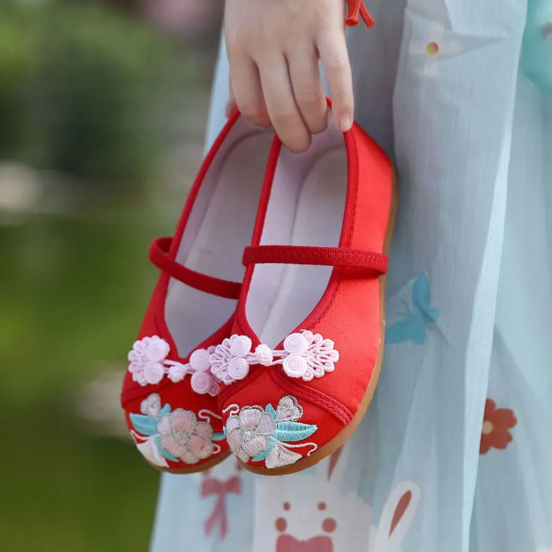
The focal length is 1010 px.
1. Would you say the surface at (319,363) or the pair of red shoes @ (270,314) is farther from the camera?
The pair of red shoes @ (270,314)
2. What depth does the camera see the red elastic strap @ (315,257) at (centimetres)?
~44.7 cm
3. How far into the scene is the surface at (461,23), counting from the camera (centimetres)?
~45.2 cm
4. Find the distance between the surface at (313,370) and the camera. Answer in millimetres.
~425 mm
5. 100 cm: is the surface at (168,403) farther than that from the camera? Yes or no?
No
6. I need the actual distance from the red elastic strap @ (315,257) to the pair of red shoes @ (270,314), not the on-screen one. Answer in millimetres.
~56 mm
